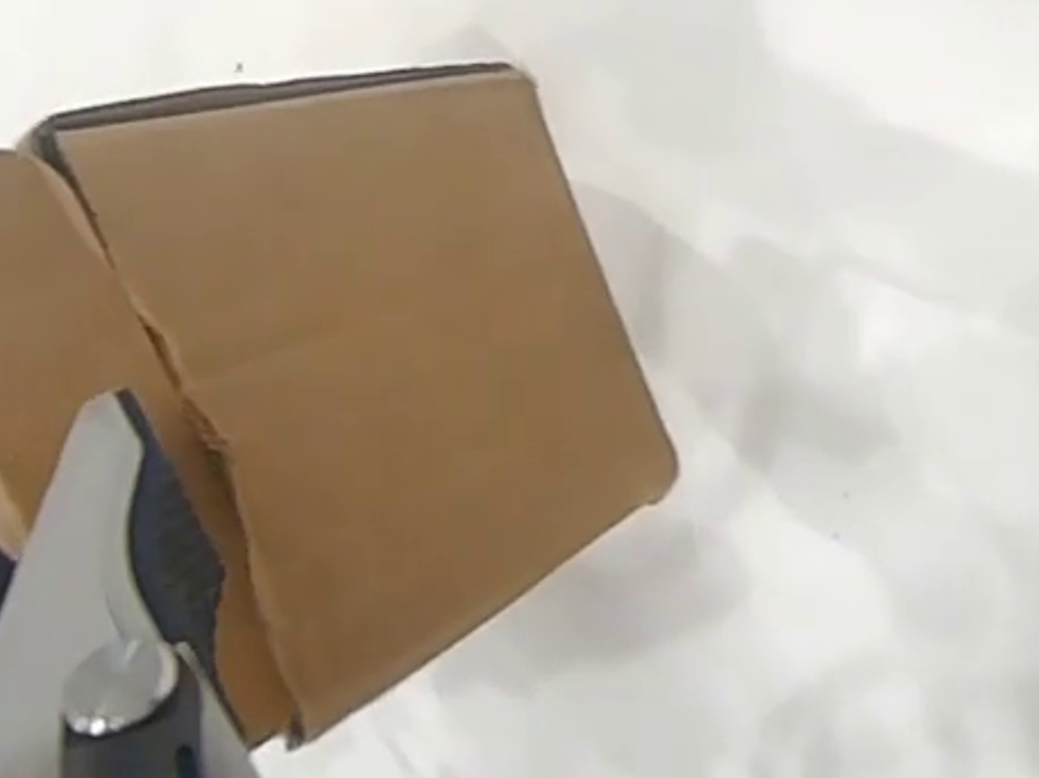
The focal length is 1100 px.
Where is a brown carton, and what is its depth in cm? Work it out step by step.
Position in the image: (368, 366)
Edge pixels: (157, 98), (386, 688)
Size in the image = √((386 - 157)² + (688 - 98)²) = 633 px
Actual size ≈ 8.1 cm
Depth = focal length × actual size / size in the image = 1100 × 8.1 / 633 = 14.1 cm
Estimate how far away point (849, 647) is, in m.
0.183
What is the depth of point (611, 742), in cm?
22.5
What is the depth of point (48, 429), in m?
0.124
